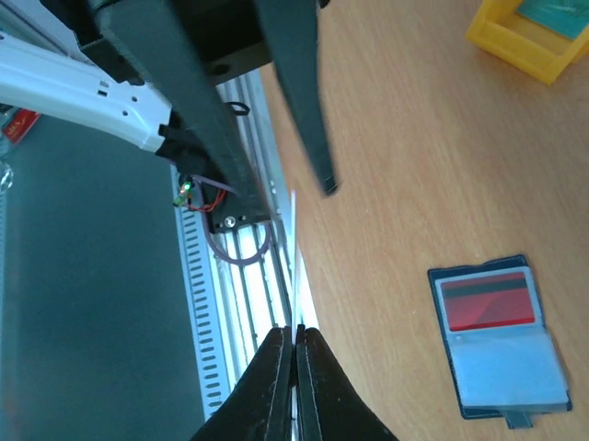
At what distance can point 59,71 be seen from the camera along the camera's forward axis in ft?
1.097

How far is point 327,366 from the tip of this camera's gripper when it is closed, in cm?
2.6

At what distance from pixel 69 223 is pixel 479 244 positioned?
0.613 meters

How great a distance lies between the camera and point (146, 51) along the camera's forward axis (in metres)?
0.106

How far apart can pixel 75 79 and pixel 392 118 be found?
0.370m

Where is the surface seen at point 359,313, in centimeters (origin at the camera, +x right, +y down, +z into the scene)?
(8.1, 11.5, 43.3)

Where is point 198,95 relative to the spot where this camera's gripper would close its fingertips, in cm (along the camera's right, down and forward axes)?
(-2.9, -7.1, 1.4)

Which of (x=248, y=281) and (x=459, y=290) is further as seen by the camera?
(x=248, y=281)

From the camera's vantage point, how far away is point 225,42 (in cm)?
14.8

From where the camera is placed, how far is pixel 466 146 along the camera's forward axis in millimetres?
447

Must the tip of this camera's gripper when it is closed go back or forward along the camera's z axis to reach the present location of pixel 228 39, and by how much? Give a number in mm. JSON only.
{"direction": "forward", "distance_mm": 52}

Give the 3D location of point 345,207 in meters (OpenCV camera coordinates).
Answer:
(0.070, -0.014, 0.471)

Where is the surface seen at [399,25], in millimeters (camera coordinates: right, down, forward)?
(156, -278, 518)

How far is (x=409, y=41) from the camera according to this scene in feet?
1.661

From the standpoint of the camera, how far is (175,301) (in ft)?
1.651

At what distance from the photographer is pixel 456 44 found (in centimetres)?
48.6

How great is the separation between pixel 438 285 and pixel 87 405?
0.499 m

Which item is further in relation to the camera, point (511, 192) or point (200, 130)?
point (511, 192)

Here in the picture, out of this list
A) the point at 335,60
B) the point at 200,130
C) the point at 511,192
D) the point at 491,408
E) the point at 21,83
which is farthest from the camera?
the point at 335,60

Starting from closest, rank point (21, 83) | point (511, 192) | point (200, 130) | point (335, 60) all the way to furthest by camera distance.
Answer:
point (200, 130), point (21, 83), point (511, 192), point (335, 60)

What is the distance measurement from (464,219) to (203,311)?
0.351 metres

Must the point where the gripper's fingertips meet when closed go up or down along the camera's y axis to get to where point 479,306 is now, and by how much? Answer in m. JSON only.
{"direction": "down", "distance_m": 0.062}

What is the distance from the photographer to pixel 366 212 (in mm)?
461

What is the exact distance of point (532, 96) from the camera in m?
0.440

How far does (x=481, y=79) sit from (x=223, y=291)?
438 millimetres

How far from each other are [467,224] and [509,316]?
0.109m
